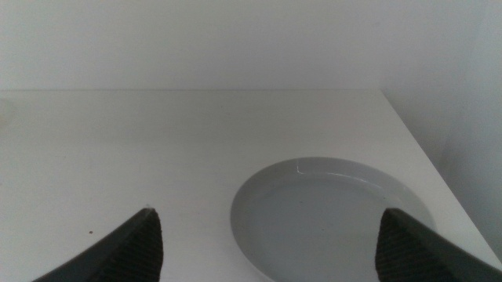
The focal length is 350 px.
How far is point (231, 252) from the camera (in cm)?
31.3
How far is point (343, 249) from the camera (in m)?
0.315
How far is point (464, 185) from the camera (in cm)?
59.5
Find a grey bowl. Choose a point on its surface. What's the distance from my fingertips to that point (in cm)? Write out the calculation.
Where the fingertips would meet: at (267, 238), depth ≈ 11.9 cm
Grey bowl: at (333, 211), depth ≈ 35.7 cm
Forward = object depth − fingertip depth = 35.7 − 11.9 = 23.8 cm
Right of the fingertips ≈ 8.1 cm
Down from the fingertips ≈ 3.7 cm
Distance = √(forward² + right² + down²) = √(23.8² + 8.1² + 3.7²) = 25.4 cm
